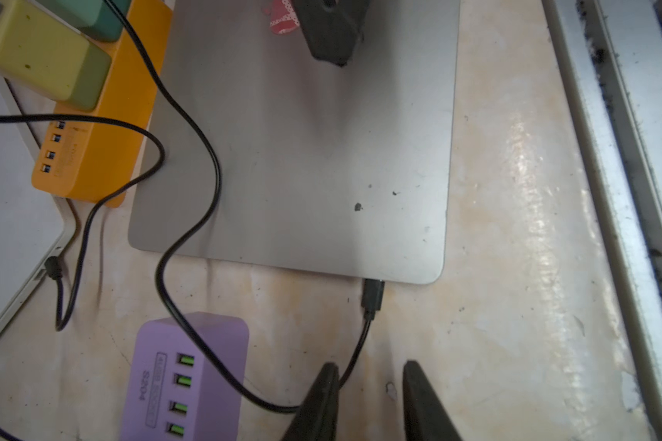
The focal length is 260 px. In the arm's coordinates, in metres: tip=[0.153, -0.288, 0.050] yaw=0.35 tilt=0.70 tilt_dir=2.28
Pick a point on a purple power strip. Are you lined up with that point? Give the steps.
Purple power strip: pixel (186, 384)
Going straight down, the gripper lands at: (390, 346)
Gap right in the picture ~ -0.100 m
Gap up in the picture ~ -0.018 m
Picture right, in the arm's axes = (cos(yaw), sin(yaw)) = (cos(0.35), sin(0.35)) = (0.939, 0.343)
Picture up, in the arm's axes = (-sin(yaw), cos(yaw)) = (-0.343, 0.939)
Move = gap right * picture right + gap up * picture up = -0.100 * (0.939, 0.343) + (-0.018) * (-0.343, 0.939) = (-0.088, -0.051) m
Target = tip + move = (0.153, -0.288) + (-0.088, -0.051) = (0.065, -0.339) m
Length of the move = sqrt((-0.088)**2 + (-0.051)**2) = 0.102 m
Lined up (within 0.02 m)? 0.102 >= 0.02, so no
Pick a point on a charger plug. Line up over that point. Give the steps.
Charger plug: pixel (373, 298)
Going straight down, the gripper lands at: (390, 346)
Gap right in the picture ~ -0.008 m
Gap up in the picture ~ 0.023 m
Picture right, in the arm's axes = (cos(yaw), sin(yaw)) = (cos(0.35), sin(0.35)) = (0.939, 0.343)
Picture up, in the arm's axes = (-sin(yaw), cos(yaw)) = (-0.343, 0.939)
Move = gap right * picture right + gap up * picture up = -0.008 * (0.939, 0.343) + 0.023 * (-0.343, 0.939) = (-0.015, 0.019) m
Target = tip + move = (0.153, -0.288) + (-0.015, 0.019) = (0.138, -0.269) m
Length of the move = sqrt((-0.015)**2 + 0.019**2) = 0.024 m
Already lined up (within 0.02 m)? 0.024 >= 0.02, so no
